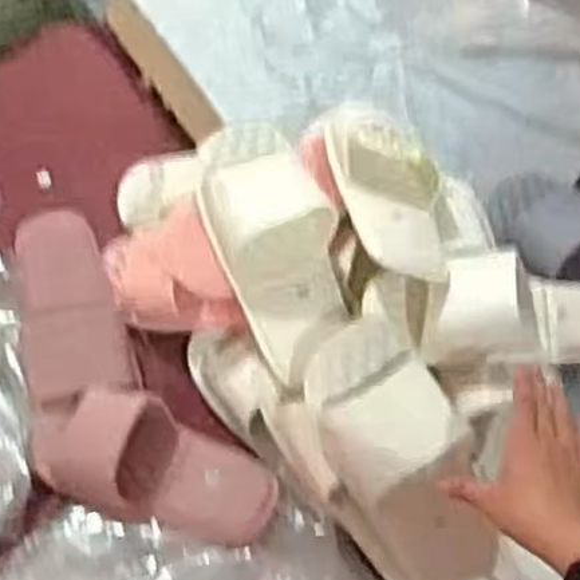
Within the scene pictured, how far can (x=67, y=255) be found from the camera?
0.898m

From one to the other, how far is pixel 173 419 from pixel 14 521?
0.519ft

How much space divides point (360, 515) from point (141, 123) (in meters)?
0.505

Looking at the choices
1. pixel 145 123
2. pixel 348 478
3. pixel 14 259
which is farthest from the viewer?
pixel 145 123

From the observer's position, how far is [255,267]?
81.6 centimetres

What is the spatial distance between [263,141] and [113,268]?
0.637ft

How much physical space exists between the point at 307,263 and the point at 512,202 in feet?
0.742

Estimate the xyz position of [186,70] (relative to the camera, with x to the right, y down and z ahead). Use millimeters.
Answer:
(-108, -233, 1071)

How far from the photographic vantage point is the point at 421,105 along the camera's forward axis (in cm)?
100.5

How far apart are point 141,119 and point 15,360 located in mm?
303

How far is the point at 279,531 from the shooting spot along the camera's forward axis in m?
0.775

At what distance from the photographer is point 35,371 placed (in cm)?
86.6

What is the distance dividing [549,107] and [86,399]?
54.7 cm

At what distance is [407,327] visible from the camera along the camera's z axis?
0.804m

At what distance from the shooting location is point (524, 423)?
64.8 centimetres

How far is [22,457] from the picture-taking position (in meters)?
0.836

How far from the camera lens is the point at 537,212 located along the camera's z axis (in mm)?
894

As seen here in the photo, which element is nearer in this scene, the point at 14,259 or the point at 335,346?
the point at 335,346

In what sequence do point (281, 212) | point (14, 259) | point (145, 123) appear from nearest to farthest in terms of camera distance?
point (281, 212) < point (14, 259) < point (145, 123)

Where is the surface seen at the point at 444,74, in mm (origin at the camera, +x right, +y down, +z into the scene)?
(167, -228, 1023)

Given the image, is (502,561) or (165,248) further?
(165,248)

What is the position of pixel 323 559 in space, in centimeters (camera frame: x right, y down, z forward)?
(2.7, 22.7, 76.3)

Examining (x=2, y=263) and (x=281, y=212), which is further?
(x=2, y=263)
